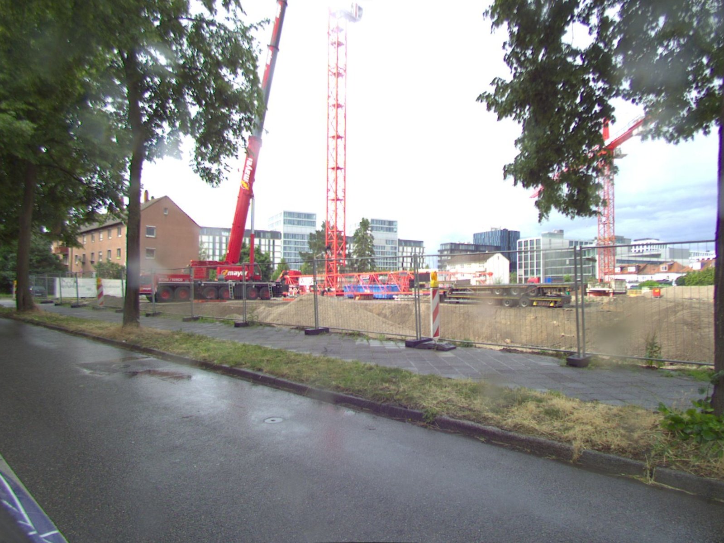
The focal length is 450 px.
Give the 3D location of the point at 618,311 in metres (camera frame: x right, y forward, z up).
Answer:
(17.64, 30.65, -2.65)

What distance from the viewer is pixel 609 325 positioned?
1118 inches

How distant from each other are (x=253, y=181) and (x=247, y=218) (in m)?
4.00

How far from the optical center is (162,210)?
5974cm

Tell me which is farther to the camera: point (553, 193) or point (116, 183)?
point (116, 183)

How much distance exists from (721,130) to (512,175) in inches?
99.7

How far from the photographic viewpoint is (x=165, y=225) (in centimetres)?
6002

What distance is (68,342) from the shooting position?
12.2 meters

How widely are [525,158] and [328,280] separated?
49.0 meters

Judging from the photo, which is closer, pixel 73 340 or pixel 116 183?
pixel 73 340

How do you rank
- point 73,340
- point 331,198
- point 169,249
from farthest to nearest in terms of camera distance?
point 331,198
point 169,249
point 73,340

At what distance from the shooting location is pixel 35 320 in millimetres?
17654

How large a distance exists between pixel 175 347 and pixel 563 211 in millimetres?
8224

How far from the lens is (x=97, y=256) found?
6384 centimetres

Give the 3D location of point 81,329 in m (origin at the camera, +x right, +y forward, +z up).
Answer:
(-8.50, 13.89, -1.72)

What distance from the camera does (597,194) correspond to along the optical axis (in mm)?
6205

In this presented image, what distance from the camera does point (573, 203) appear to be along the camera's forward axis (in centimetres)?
638

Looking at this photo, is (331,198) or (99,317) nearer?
(99,317)

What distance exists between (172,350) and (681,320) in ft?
88.4

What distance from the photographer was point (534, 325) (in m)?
31.5

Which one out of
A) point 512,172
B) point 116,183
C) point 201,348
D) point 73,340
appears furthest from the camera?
point 116,183

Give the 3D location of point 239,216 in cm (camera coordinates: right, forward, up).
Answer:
(-1294, 4794, 566)

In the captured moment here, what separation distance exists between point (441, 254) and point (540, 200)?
3019 millimetres
